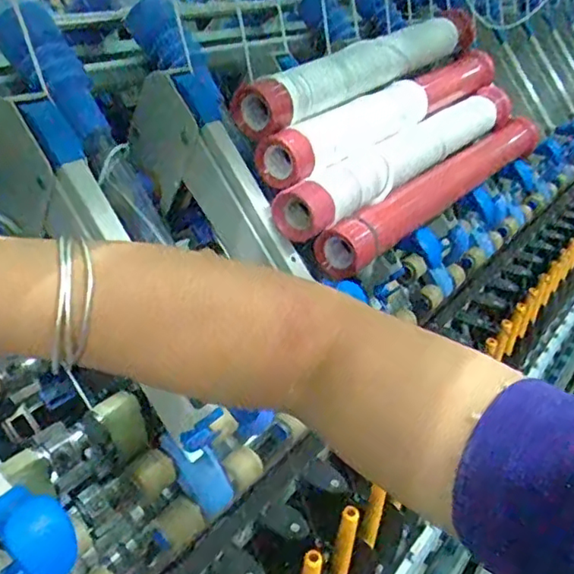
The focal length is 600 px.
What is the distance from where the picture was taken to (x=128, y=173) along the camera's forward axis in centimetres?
49.9

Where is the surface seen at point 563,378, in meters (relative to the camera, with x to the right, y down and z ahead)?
(0.657, 0.217, 1.411)

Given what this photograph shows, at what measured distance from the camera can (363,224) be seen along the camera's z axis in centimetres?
50.6

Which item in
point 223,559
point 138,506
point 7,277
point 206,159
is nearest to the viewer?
point 7,277

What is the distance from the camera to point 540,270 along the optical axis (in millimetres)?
1118

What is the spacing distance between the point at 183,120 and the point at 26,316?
0.277m

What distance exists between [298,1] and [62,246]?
2.173 feet

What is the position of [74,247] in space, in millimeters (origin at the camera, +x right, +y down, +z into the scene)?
(-101, -19, 284)

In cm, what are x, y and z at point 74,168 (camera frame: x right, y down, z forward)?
(-14.2, -8.0, 40.0)

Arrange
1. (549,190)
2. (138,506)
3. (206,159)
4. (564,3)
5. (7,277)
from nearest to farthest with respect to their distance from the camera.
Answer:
(7,277) → (138,506) → (206,159) → (549,190) → (564,3)

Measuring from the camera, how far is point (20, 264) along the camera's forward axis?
274mm

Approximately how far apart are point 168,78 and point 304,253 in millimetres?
182

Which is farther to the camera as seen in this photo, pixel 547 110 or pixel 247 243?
pixel 547 110

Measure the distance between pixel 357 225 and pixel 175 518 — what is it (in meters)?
0.270

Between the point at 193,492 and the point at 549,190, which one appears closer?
the point at 193,492

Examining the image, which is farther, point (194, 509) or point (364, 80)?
point (364, 80)

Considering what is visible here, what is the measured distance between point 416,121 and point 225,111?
238 millimetres

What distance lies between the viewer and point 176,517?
427mm

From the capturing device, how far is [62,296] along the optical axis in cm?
27.4

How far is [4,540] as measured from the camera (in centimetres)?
29.0

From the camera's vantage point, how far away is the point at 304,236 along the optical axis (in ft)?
1.616

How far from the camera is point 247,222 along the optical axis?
50.4 centimetres

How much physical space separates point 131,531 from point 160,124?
331mm
